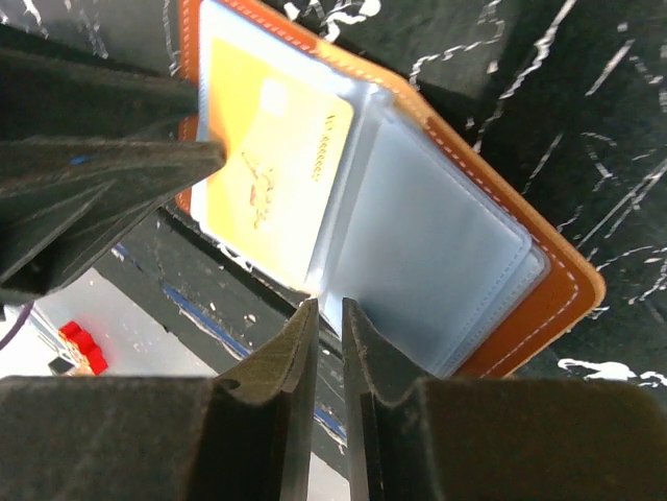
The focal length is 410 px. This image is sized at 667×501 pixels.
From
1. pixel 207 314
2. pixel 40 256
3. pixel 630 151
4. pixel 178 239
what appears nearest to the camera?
pixel 630 151

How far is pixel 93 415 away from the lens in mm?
31

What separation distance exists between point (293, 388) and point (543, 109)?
0.088 meters

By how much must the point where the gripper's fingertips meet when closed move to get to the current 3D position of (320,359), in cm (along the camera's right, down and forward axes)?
(-0.6, 3.9, 8.0)

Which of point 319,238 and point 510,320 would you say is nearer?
point 510,320

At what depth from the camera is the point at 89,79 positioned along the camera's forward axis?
127 millimetres

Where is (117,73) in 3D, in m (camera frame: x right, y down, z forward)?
(-0.071, -0.059, 0.132)

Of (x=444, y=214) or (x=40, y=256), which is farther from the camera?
(x=40, y=256)

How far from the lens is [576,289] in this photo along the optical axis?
0.355 feet

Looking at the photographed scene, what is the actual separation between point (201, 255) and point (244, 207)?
88mm

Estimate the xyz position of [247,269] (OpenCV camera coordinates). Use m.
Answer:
(-0.045, 0.008, 0.214)

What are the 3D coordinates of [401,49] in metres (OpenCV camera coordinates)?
(0.018, -0.055, 0.110)

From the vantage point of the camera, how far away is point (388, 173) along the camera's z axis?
4.71 inches

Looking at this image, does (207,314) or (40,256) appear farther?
(207,314)

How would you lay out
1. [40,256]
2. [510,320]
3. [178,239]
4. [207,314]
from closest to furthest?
[510,320] < [40,256] < [178,239] < [207,314]

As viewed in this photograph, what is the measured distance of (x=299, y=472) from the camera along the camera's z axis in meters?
0.083

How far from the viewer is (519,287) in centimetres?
10.6

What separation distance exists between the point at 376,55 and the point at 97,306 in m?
0.389

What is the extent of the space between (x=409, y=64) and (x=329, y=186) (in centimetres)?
4.3

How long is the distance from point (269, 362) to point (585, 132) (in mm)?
91

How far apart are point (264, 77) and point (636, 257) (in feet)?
0.386

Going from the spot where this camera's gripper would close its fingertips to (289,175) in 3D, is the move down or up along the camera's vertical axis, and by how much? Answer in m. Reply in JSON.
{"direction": "up", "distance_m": 0.047}

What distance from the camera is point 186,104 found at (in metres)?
0.153

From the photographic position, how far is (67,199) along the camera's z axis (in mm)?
124

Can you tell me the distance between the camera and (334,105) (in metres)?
0.118

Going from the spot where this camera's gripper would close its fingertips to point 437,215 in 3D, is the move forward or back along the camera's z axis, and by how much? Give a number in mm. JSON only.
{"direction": "back", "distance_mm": 34}

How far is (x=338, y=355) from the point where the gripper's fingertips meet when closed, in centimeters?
7.6
